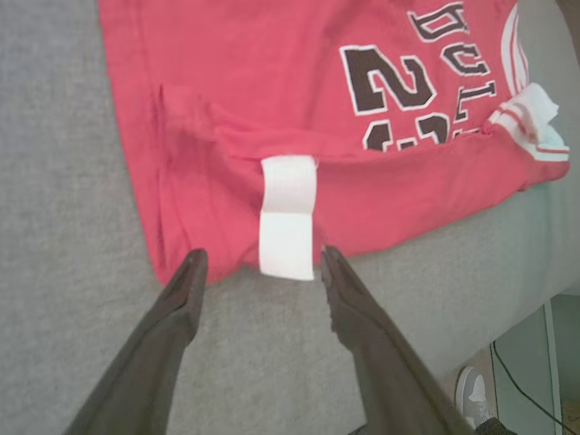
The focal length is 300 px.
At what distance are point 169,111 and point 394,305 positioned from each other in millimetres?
187

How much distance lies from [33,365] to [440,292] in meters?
0.261

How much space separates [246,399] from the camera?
154mm

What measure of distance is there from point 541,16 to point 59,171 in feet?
1.925

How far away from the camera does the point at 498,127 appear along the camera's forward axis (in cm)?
25.1

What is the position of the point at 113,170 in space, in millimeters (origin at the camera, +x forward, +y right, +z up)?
(121, -76, 21)

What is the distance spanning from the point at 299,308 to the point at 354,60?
15.7 cm

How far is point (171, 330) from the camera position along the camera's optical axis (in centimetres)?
6.8

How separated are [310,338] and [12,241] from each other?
153 millimetres

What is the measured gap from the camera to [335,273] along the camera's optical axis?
92 millimetres

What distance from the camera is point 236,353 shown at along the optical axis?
14.9cm

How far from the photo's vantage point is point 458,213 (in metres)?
0.223

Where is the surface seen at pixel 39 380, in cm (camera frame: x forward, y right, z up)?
(10.4, -10.1, -6.6)

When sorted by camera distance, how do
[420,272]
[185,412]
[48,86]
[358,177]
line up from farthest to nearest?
1. [420,272]
2. [358,177]
3. [185,412]
4. [48,86]

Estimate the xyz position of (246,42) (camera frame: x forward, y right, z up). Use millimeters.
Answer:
(155, -23, 91)

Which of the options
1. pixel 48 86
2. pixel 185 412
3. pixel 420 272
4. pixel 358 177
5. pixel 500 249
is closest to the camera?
pixel 48 86

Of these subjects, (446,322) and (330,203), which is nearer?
(330,203)

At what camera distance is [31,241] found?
10.4 centimetres

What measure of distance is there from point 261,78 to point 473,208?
7.29 inches

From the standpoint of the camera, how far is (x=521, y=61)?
0.334 meters

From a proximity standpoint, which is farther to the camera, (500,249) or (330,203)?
(500,249)

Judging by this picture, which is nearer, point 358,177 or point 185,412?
point 185,412

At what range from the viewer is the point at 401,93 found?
21.4 centimetres
